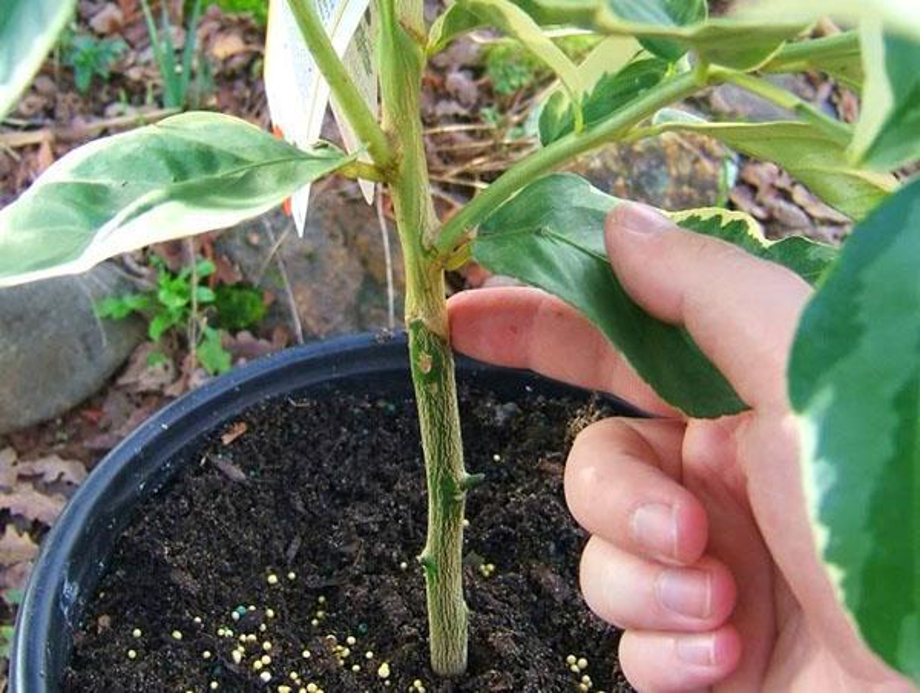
Of the green stem seen at x=563, y=155 and the gray stone seen at x=658, y=170, the one in front from the camera's view is the green stem.
Looking at the surface at x=402, y=476 and the surface at x=55, y=428, the camera sits closer to the surface at x=402, y=476.
Relative to the camera, the surface at x=908, y=80 sits at a depth of 399 mm.
The camera is separated from the surface at x=370, y=374 by 812 mm.
The segment joining the gray stone seen at x=658, y=170 and the green stem seen at x=563, y=155 has a length of 659 mm.
